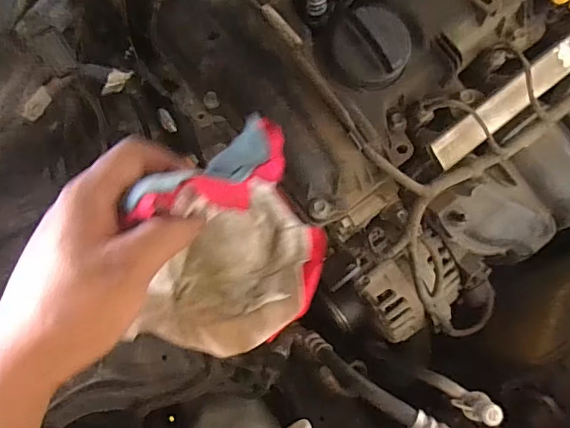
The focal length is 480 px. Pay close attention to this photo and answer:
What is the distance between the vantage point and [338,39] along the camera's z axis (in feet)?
1.293

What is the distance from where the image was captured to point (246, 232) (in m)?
0.292

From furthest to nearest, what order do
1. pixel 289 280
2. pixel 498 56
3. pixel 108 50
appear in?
pixel 108 50
pixel 498 56
pixel 289 280

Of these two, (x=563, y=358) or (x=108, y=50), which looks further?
(x=108, y=50)

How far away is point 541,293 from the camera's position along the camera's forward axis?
0.597 meters

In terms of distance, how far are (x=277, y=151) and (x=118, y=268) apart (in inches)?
4.67

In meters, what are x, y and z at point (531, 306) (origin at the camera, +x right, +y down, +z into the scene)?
(0.292, 0.110, 0.595)

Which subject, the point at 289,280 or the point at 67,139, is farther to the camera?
the point at 67,139

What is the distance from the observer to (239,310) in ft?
0.930

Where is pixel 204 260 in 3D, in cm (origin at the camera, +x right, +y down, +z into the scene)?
(-4.7, 2.7, 27.9)

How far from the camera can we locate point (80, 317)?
0.213m

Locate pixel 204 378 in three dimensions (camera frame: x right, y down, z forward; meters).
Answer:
(-0.091, 0.185, 0.535)

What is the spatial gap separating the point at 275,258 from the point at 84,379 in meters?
0.276

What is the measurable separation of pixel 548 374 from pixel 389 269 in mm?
195

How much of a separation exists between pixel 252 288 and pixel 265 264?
0.017 meters

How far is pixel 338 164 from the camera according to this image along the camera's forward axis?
0.394 m

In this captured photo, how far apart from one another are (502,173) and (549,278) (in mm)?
207

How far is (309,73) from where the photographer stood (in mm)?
385

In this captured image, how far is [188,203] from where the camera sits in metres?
0.240

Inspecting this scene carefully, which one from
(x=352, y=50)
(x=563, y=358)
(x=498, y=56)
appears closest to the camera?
(x=352, y=50)

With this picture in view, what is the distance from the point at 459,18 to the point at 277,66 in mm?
161

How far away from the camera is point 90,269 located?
213mm

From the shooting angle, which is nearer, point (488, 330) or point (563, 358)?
point (563, 358)
